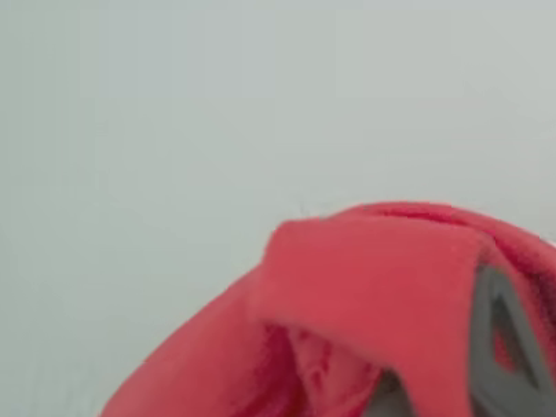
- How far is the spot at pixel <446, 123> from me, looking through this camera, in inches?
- That's 17.8 in.
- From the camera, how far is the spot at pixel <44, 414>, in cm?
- The camera is 68.2 cm from the spot at pixel <44, 414>.
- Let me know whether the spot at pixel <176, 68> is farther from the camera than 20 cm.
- Yes
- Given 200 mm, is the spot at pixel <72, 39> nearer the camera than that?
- No
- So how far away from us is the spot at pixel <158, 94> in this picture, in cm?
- The camera is 51.1 cm from the spot at pixel <158, 94>.
